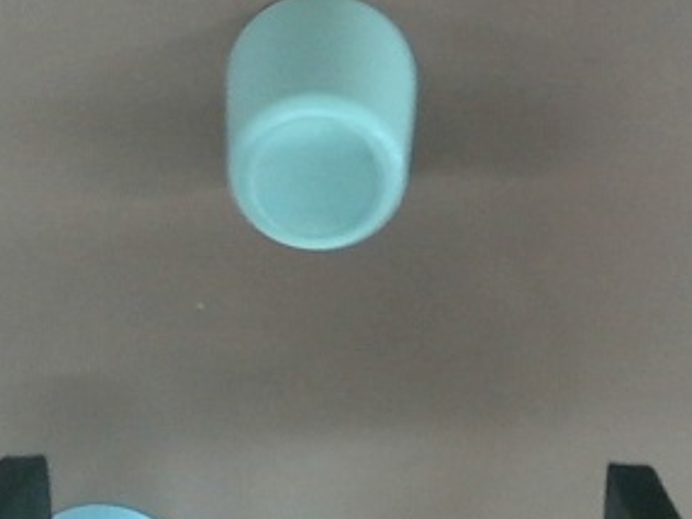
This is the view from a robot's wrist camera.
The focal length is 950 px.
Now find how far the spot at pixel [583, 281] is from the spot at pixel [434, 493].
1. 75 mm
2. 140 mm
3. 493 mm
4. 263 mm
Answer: 2.
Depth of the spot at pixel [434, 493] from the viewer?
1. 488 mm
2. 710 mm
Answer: 1.
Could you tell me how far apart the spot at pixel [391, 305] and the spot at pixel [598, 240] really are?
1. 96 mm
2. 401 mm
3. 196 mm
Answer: 1.
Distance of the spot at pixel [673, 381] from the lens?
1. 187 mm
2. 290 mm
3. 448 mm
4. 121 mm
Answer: 3.
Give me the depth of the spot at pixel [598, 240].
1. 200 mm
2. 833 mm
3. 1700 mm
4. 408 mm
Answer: 4.
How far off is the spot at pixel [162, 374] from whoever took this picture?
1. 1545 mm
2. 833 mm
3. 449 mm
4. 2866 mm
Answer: 3.
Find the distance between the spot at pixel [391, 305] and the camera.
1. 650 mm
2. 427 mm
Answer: 2.
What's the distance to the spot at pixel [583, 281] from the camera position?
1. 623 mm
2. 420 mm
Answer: 2.
